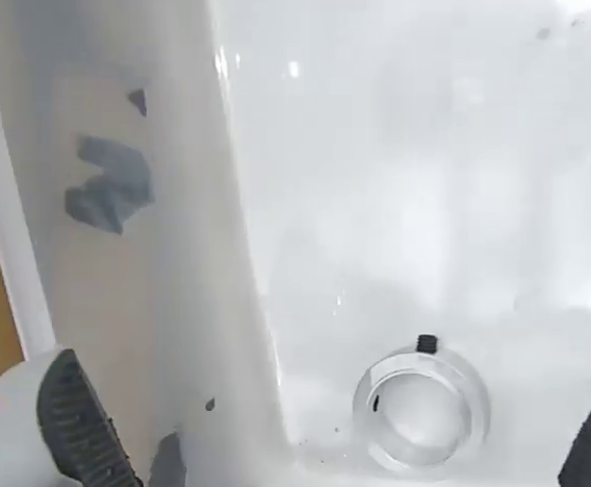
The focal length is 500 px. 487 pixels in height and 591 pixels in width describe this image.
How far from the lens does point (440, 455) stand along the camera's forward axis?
175mm

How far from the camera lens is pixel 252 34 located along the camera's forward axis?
0.688 ft

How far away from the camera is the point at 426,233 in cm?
18.2

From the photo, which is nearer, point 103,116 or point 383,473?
point 103,116

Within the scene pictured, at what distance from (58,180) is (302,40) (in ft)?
0.331

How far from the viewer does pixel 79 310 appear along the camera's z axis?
5.93 inches

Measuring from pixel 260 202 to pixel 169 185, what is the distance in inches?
1.48

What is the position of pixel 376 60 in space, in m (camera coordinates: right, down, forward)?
(0.028, -0.062, 0.188)

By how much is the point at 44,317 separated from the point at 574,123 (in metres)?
0.168

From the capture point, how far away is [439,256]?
18.0cm

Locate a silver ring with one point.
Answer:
(422, 421)

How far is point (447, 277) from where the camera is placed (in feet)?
0.588

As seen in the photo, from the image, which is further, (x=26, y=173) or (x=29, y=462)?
(x=26, y=173)

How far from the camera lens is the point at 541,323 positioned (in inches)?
6.51

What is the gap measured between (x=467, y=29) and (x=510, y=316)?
0.310ft

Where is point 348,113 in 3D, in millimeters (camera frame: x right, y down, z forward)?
(19, -46, 194)

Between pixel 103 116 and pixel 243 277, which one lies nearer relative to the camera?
pixel 103 116

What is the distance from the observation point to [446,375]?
173 millimetres
